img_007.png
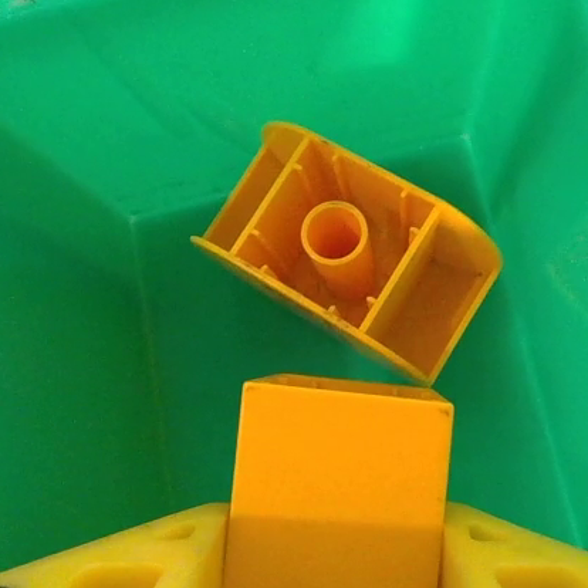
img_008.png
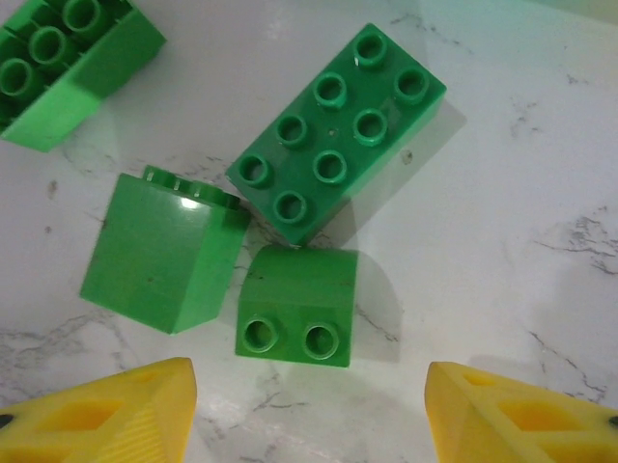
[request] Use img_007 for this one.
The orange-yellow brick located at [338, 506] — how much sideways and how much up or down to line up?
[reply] Slide 1mm to the right and 14mm up.
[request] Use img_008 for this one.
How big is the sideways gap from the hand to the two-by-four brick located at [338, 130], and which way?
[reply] That's 7mm to the right.
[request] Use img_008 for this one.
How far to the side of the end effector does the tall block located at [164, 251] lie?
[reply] It's 40mm to the left.
